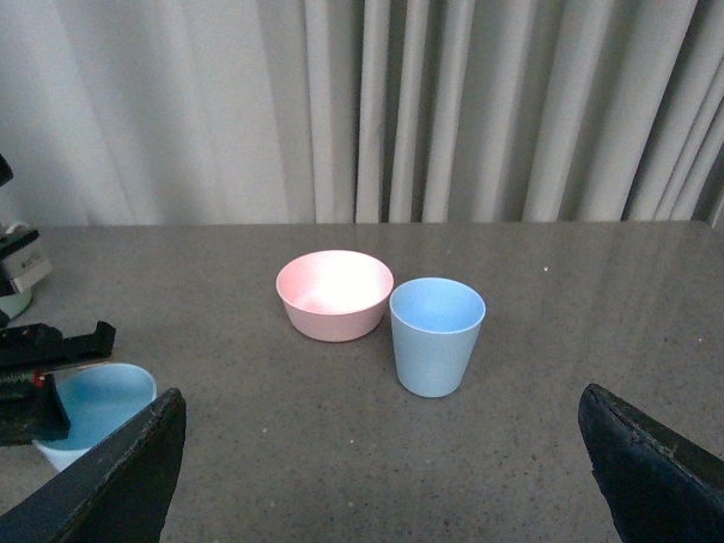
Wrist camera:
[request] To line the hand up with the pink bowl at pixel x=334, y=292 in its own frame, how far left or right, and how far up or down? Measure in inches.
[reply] The gripper should go 0.7in left and 7.9in down.
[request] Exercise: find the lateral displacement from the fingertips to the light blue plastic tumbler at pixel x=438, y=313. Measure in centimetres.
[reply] Best guess: 7.8cm right.
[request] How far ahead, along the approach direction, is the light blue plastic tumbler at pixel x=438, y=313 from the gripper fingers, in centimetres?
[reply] About 28.6cm along the axis.
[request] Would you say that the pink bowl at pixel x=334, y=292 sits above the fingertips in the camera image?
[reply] Yes.
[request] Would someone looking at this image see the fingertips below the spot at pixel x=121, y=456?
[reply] No.
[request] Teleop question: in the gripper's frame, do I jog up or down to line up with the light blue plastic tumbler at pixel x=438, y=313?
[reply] Go down.
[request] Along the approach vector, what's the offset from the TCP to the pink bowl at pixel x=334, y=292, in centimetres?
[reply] Roughly 39.3cm.
